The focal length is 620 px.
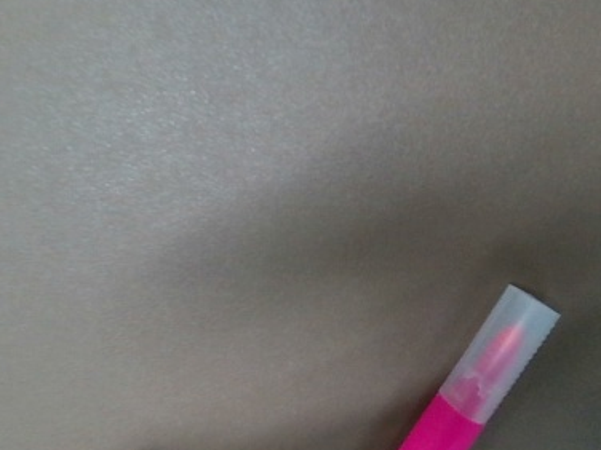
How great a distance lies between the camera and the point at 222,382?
0.168 meters

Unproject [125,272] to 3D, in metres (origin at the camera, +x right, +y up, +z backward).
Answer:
(-0.047, -0.013, -0.166)

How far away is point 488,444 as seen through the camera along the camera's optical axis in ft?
0.546

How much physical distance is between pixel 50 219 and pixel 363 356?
3.59 inches

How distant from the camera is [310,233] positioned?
16.2 cm

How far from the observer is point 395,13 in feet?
0.511

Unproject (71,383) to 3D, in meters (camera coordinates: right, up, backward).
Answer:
(-0.064, -0.044, -0.170)

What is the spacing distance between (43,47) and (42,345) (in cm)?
7.9

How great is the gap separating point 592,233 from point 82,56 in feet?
0.453

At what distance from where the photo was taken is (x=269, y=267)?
16.4 centimetres

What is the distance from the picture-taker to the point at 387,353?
0.165 m

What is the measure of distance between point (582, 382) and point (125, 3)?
15.5 centimetres

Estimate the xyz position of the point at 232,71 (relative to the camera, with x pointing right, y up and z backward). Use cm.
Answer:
(-1.7, 3.8, -15.9)

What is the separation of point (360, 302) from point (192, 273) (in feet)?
0.149

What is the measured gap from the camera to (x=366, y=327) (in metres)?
0.164

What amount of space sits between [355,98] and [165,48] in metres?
0.049

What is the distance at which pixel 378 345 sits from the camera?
0.165 metres

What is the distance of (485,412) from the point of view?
0.507 feet
